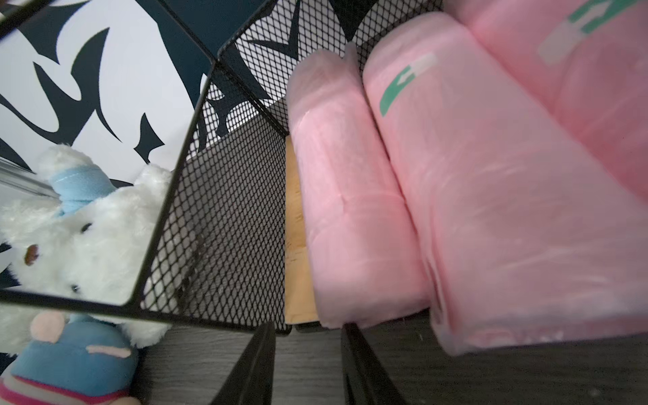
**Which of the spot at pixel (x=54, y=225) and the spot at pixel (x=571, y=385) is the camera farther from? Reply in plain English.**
The more distant is the spot at pixel (x=54, y=225).

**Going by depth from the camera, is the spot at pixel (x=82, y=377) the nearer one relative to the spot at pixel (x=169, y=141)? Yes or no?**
yes

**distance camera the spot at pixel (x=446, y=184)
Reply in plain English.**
About 7.1 cm.

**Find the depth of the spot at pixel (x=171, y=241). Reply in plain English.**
Roughly 10.0 cm from the viewpoint.

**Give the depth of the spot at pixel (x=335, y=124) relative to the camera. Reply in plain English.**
Looks like 11.0 cm.

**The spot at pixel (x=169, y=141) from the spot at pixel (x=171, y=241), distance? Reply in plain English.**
The distance is about 36.8 cm.

